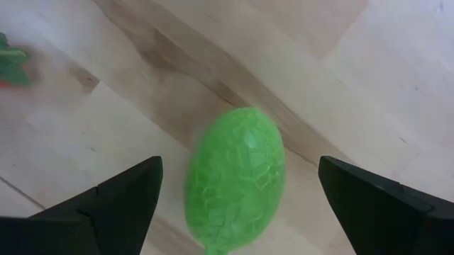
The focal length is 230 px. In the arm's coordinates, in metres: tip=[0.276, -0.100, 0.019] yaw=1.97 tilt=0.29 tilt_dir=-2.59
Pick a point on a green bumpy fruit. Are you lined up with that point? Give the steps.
Green bumpy fruit: pixel (235, 183)
Spot straight below the gripper: (248, 166)
Gap right in the picture ≈ -0.006 m
Gap up in the picture ≈ -0.004 m
Picture right, in the arm's axes = (cos(yaw), sin(yaw)) = (cos(1.97), sin(1.97)) = (-0.389, 0.921)
Picture up, in the arm's axes = (-sin(yaw), cos(yaw)) = (-0.921, -0.389)
Move = gap right × picture right + gap up × picture up = -0.006 × (-0.389, 0.921) + (-0.004) × (-0.921, -0.389) = (0.006, -0.004) m
Target = tip + move = (0.276, -0.100) + (0.006, -0.004) = (0.282, -0.104) m
Length of the move = √(0.006² + (-0.004)²) = 0.007 m
Lined up (within 0.02 m)? 0.007 < 0.02, so yes
